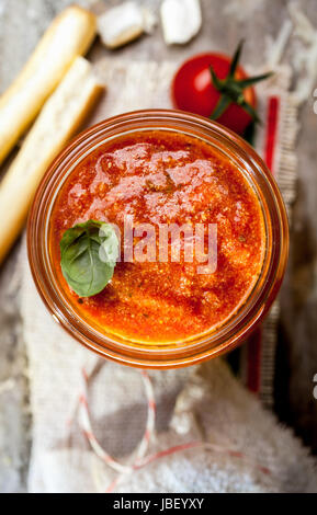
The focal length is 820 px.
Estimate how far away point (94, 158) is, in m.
0.287
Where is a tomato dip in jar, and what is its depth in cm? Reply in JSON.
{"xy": [156, 201], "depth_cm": 27.7}
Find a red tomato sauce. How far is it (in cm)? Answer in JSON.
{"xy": [156, 201], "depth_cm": 27.7}
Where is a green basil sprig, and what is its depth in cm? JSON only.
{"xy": [89, 256], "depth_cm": 27.3}
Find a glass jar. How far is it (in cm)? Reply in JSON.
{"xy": [199, 342], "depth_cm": 28.5}
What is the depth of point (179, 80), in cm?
35.0
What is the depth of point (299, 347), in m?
0.372
